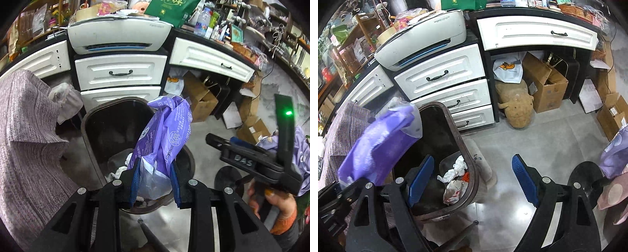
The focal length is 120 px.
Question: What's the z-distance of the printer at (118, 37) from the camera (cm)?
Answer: ~32.9 cm

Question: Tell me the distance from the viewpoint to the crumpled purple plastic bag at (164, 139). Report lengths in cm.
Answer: ~10.9 cm

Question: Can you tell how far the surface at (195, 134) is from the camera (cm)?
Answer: ~102.5 cm

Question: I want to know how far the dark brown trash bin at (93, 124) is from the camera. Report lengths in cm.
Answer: ~31.2 cm

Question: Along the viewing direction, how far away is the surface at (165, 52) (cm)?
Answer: ~48.1 cm

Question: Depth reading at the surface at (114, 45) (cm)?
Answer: ~36.8 cm

